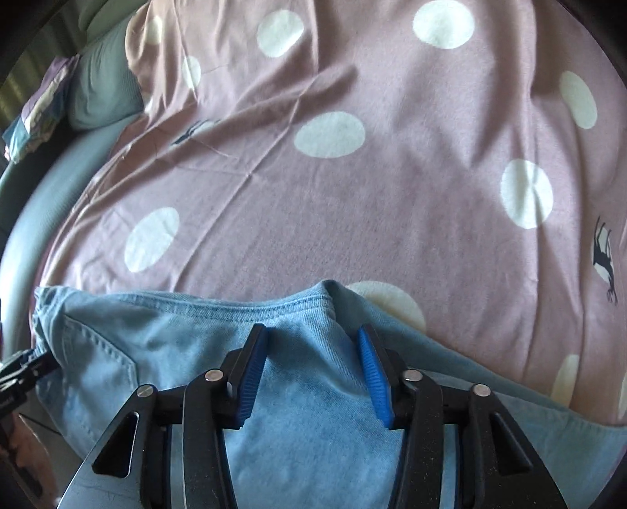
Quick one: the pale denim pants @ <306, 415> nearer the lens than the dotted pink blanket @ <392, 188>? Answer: Yes.
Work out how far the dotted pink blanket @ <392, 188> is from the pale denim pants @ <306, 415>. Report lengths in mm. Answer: About 183 mm.
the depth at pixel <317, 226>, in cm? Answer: About 18.2 cm.
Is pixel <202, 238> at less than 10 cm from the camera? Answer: No.
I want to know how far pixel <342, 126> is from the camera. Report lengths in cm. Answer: About 22.0 cm.
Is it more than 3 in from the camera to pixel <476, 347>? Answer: Yes.
